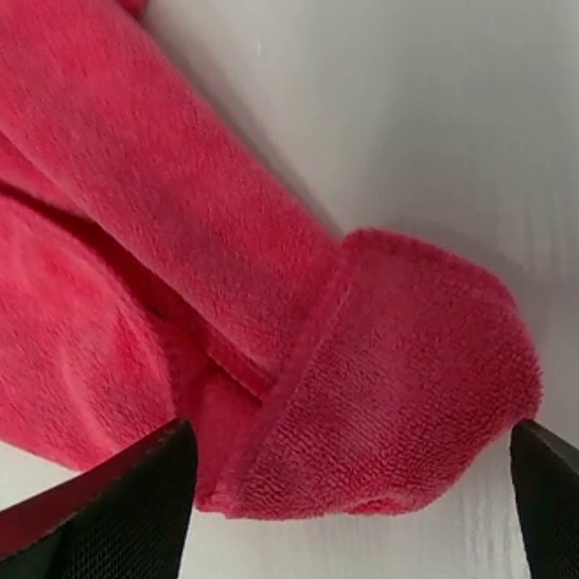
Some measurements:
lateral delta fingertips to the towel seen at (389, 386)
(Unit: centimeters) Roughly is fine. Leave out the unit. Use signs: + is right. 1
Camera distance of the towel seen at (389, 386), in centimeters? Roughly is fine. Leave out the unit. 16
